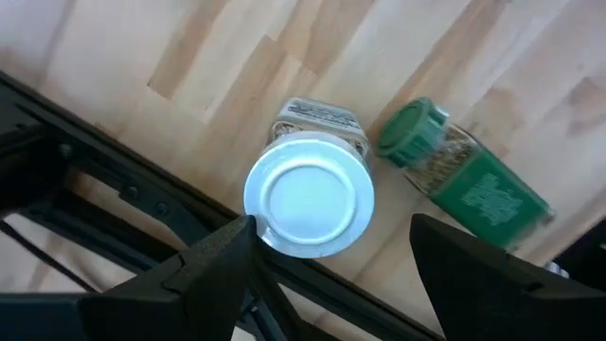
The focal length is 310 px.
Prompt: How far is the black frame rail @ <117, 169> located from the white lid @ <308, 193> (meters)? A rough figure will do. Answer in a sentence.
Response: Measured point to point, the black frame rail @ <117, 169> and the white lid @ <308, 193> are 0.15 meters apart.

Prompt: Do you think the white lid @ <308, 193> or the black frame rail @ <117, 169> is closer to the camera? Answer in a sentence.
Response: Between the white lid @ <308, 193> and the black frame rail @ <117, 169>, the lens is nearest to the white lid.

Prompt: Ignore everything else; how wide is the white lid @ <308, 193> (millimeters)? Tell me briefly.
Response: The white lid @ <308, 193> has a width of 45 millimeters.

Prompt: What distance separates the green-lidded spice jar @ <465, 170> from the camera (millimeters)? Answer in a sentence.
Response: Along the camera's viewing axis, the green-lidded spice jar @ <465, 170> is 172 millimeters out.

